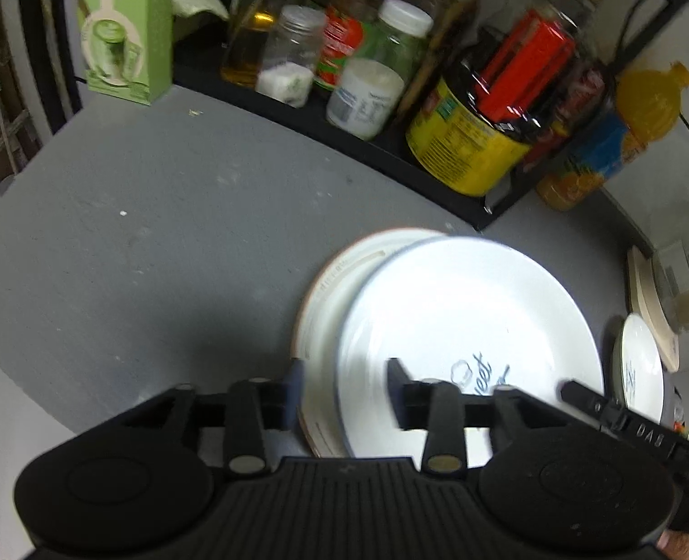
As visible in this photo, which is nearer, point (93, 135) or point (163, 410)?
point (163, 410)

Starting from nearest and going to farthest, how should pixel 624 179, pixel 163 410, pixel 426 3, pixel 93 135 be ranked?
pixel 163 410
pixel 426 3
pixel 93 135
pixel 624 179

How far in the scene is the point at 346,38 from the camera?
235mm

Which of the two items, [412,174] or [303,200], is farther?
[412,174]

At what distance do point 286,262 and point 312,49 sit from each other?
17.3 centimetres

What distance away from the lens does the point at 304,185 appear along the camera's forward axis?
26.0cm

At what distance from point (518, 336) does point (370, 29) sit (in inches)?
10.35

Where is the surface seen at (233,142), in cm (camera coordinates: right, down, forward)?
(-9.3, -11.5, 25.5)

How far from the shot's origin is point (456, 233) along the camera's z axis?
296 mm

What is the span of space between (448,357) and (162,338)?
0.585 feet

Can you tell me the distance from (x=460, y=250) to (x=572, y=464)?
0.542 feet

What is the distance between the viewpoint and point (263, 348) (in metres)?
0.203

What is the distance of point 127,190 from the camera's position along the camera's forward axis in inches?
8.22

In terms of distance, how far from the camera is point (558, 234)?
1.200 ft

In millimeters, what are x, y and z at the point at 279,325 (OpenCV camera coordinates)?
(-41, 29, 212)

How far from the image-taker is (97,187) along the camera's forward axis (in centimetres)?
20.1

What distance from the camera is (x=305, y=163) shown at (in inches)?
10.61

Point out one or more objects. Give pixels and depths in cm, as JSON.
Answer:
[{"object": "top plate", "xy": [466, 327], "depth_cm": 21.0}]
